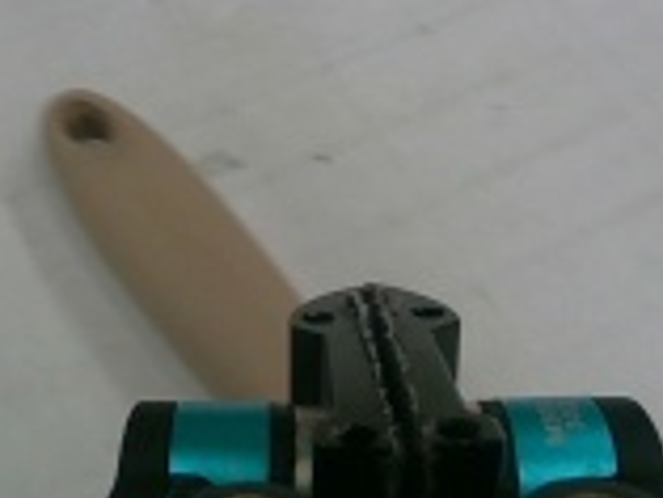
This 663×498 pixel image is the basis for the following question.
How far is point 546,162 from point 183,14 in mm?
84

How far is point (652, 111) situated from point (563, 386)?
0.066 m

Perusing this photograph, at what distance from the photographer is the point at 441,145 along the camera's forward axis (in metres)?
0.189

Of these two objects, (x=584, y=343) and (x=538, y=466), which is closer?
(x=538, y=466)

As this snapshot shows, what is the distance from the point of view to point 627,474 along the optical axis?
77 mm

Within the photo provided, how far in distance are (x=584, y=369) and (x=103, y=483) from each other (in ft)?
0.284

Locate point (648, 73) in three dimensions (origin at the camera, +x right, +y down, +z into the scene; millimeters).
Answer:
(66, -36, 201)

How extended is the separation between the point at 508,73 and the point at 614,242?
0.145ft

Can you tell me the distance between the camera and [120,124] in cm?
18.6

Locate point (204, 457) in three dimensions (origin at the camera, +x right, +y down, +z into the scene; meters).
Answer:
(-0.011, 0.019, 0.080)

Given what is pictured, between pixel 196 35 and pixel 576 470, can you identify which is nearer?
pixel 576 470

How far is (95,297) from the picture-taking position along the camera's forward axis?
0.168 metres

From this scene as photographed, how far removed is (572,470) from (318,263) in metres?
0.101

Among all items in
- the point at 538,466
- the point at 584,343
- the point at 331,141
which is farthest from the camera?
the point at 331,141

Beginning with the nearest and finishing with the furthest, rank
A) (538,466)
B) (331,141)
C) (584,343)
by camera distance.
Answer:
(538,466) < (584,343) < (331,141)

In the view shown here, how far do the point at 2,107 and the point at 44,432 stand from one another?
0.073 meters

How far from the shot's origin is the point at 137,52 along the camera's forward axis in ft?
0.649

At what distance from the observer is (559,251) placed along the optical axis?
0.178m

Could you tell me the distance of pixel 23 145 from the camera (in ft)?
0.605

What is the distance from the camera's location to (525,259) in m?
0.177

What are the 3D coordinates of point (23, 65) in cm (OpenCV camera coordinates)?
(-6.6, -3.9, 19.5)

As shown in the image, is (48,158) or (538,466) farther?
(48,158)

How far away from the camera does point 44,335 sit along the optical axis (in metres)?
0.163
